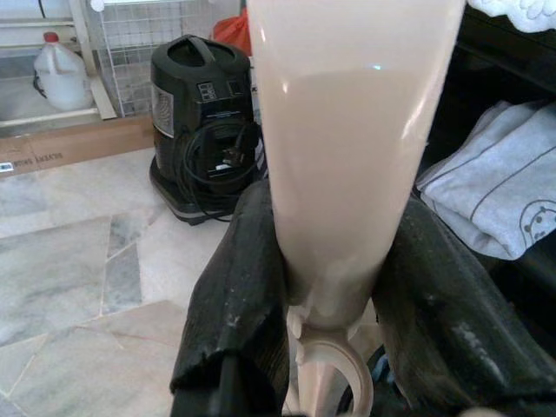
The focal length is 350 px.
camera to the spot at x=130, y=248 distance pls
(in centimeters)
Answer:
93.3 cm
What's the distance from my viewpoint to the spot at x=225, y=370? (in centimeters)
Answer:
8.6 cm
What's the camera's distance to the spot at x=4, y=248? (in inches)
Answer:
34.9 in
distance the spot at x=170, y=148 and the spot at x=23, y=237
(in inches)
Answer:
17.8 in
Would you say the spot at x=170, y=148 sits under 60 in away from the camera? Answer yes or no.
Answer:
yes
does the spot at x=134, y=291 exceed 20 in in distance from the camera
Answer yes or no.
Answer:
yes
